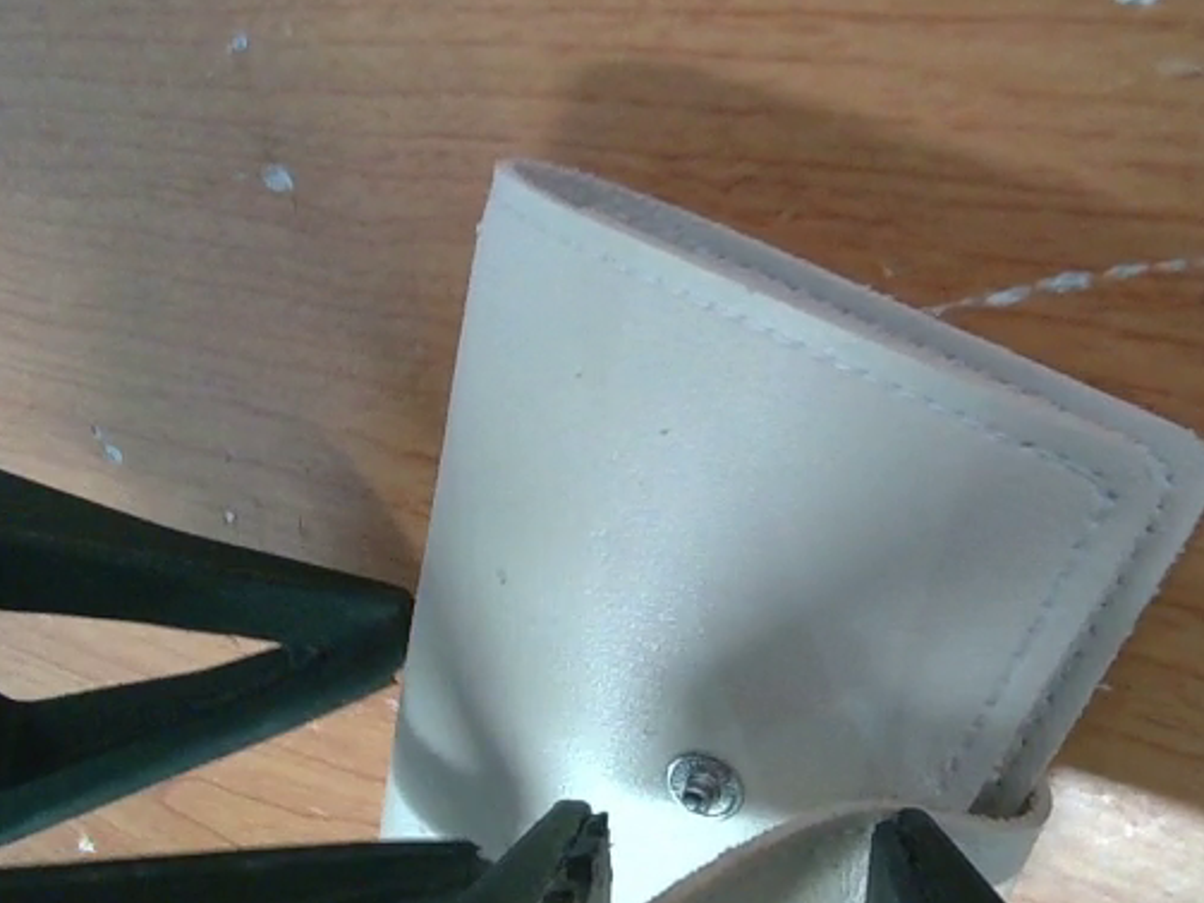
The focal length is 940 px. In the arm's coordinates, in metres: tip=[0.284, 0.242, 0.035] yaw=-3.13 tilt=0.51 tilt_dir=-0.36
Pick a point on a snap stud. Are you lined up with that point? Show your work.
Snap stud: pixel (704, 782)
Going straight down, the gripper lands at: (748, 841)
Offset right in the image ≈ -0.007 m
Offset up in the image ≈ 0.002 m
Image right, in the arm's axes = (cos(yaw), sin(yaw)) = (cos(-3.13), sin(-3.13)) = (-1.000, -0.012)
Image up, in the arm's axes = (-sin(yaw), cos(yaw)) = (0.012, -1.000)
Move = offset right · image right + offset up · image up = -0.007 · (-1.000, -0.012) + 0.002 · (0.012, -1.000) = (0.007, -0.002) m
Goal = tip + move = (0.284, 0.242) + (0.007, -0.002) = (0.291, 0.240) m
Length of the move = √(0.007² + (-0.002)²) = 0.007 m
Lined up (within 0.02 m)? 0.007 < 0.02, so yes
